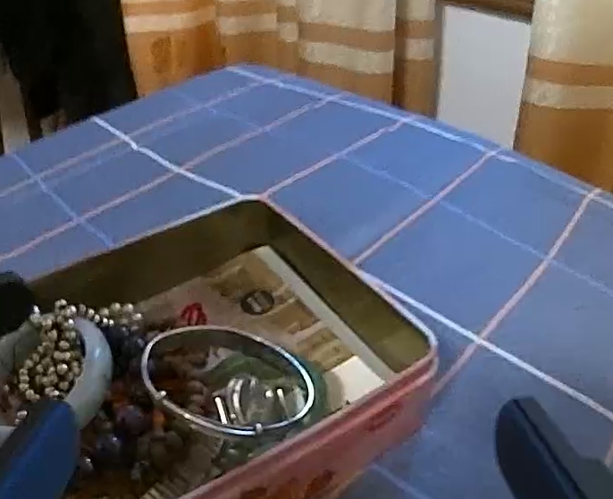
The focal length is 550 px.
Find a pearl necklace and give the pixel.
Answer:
(56, 349)

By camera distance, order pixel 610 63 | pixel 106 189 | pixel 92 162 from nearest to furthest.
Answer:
1. pixel 106 189
2. pixel 92 162
3. pixel 610 63

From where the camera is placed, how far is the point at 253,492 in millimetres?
178

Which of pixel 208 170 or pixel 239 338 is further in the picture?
pixel 208 170

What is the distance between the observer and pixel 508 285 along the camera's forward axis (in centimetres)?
30.9

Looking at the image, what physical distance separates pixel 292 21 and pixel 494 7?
32.7 centimetres

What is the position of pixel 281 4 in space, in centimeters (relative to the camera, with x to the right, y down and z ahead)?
(-4.0, -41.8, 87.3)

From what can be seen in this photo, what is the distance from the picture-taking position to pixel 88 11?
3.097ft

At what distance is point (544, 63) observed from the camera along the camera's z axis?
25.55 inches

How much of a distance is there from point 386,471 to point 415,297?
112 millimetres

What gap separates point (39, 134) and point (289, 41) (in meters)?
0.69

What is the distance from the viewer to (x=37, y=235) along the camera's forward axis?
35.9 cm

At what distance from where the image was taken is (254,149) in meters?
0.45

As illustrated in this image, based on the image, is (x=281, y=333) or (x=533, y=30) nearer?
(x=281, y=333)

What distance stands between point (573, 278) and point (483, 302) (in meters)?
0.07

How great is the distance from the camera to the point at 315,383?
0.24 meters

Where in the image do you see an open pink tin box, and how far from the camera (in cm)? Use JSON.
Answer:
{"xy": [298, 492], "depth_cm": 19.7}

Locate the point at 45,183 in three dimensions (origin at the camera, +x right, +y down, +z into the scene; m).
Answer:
(-0.217, -0.055, 0.418)

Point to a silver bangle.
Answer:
[230,371]

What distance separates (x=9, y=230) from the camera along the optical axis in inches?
14.31
